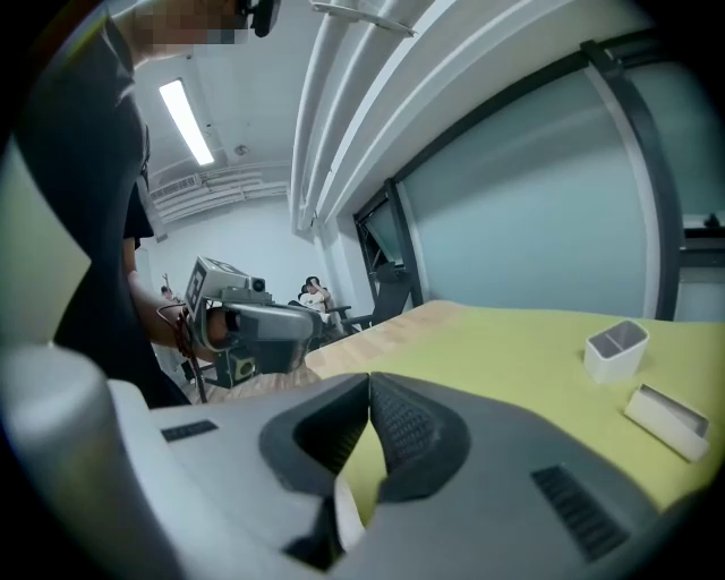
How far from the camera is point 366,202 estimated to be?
191.9 cm

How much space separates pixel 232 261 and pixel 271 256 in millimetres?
684

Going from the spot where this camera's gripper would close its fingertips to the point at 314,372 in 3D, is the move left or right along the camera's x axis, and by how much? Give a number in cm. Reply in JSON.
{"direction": "left", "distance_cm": 16.8}

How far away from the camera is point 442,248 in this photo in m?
1.264

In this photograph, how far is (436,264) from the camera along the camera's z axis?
1366 millimetres

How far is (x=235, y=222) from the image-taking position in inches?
97.34

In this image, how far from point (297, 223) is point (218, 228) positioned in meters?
1.500

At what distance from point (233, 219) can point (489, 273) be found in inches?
143.70

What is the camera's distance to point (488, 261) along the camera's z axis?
0.945 metres

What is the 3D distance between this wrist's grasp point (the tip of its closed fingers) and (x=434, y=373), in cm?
37.7

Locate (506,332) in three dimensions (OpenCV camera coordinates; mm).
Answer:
(449, 146, 440)

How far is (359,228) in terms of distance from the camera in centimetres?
230.6

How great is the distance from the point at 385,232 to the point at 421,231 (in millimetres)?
703

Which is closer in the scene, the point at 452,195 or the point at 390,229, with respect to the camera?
the point at 452,195

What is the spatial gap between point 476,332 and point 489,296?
0.680 meters

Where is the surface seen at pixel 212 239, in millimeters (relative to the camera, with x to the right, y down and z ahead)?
(-2662, -816, 2321)

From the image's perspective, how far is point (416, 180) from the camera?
4.146 feet

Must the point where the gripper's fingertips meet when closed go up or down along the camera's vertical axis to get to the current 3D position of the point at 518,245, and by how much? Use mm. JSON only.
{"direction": "up", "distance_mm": 283}

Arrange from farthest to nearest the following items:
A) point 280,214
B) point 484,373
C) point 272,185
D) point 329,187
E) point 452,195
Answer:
point 280,214
point 272,185
point 329,187
point 452,195
point 484,373

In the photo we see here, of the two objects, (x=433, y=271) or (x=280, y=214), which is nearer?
(x=433, y=271)

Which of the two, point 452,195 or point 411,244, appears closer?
point 452,195

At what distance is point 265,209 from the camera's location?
8.761ft

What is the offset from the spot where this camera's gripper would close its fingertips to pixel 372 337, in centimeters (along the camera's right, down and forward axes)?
(3.6, 16.4, 60.6)

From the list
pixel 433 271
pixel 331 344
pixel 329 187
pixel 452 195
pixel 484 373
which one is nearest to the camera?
pixel 484 373

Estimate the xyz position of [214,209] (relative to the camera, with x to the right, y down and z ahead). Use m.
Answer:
(-2.716, -1.398, 2.317)

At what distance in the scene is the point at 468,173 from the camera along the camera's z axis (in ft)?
2.845

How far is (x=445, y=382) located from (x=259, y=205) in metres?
3.528
